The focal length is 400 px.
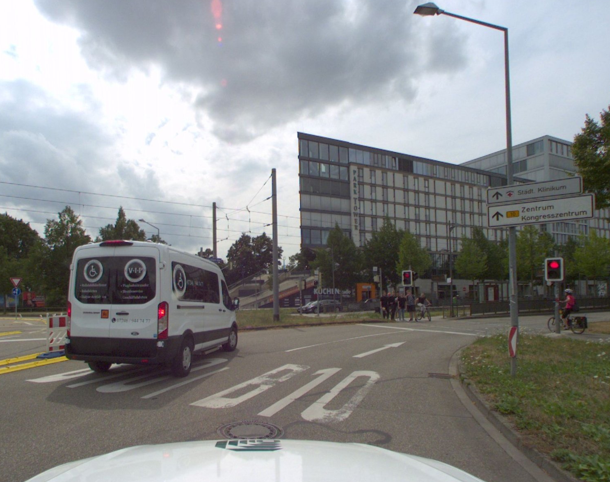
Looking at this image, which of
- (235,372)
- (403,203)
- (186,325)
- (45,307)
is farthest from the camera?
(403,203)

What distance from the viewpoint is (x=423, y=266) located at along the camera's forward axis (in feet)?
144

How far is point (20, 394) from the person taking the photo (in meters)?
5.54

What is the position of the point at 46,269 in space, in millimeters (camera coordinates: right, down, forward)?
(-29197, 3001, 41040)

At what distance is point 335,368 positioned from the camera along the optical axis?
28.3 feet

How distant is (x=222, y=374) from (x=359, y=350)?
207 inches

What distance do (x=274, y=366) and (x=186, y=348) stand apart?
227 cm

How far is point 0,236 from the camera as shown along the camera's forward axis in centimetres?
5672

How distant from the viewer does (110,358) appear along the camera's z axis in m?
6.02

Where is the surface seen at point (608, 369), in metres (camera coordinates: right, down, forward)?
(5.89, 2.56, 8.68)

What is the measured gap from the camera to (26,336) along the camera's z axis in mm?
13860

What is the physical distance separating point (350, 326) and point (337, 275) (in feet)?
110

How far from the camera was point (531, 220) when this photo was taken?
12.9m

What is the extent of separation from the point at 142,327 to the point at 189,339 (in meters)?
1.50

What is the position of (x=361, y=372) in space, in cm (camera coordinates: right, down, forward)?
(115, 272, 838)

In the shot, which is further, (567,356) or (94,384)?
(567,356)

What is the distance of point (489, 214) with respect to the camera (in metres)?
13.3

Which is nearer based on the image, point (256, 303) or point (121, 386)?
point (121, 386)

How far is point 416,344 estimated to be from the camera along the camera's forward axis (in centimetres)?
1355

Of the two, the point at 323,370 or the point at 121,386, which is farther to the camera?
the point at 323,370

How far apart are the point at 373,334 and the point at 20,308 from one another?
6619 centimetres

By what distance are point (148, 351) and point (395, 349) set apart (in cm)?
808

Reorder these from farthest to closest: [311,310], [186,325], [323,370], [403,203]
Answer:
[403,203], [311,310], [323,370], [186,325]
